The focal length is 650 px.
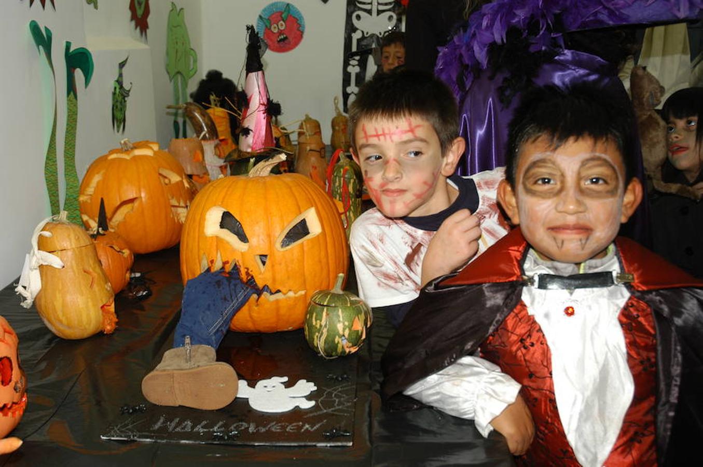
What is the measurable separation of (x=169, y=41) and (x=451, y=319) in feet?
10.8

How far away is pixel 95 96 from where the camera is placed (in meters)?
2.71

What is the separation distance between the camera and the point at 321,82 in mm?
5715

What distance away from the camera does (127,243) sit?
7.78ft

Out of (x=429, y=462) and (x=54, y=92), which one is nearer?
(x=429, y=462)

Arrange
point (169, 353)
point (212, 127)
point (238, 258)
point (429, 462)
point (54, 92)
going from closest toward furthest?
point (429, 462)
point (169, 353)
point (238, 258)
point (54, 92)
point (212, 127)

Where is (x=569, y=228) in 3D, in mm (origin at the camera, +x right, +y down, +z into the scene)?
(424, -11, 1271)

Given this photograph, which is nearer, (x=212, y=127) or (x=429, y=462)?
(x=429, y=462)

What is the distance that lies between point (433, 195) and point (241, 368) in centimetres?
68

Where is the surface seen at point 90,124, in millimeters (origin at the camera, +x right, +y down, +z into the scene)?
(-1065, -446, 2672)

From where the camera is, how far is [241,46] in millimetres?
5547

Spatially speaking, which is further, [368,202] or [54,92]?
[368,202]

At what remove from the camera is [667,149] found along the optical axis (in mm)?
3104

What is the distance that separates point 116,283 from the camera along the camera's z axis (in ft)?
6.54

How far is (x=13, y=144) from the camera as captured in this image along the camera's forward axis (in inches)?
81.1

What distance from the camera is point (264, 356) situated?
165 centimetres

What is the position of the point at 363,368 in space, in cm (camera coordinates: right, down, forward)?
(3, 32, 157)

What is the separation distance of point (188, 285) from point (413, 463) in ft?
2.51

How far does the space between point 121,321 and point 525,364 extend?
3.64ft

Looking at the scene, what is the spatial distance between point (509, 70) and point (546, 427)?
3.62 ft

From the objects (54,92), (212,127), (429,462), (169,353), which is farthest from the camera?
(212,127)

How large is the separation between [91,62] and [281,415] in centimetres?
188

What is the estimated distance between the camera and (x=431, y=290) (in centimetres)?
144
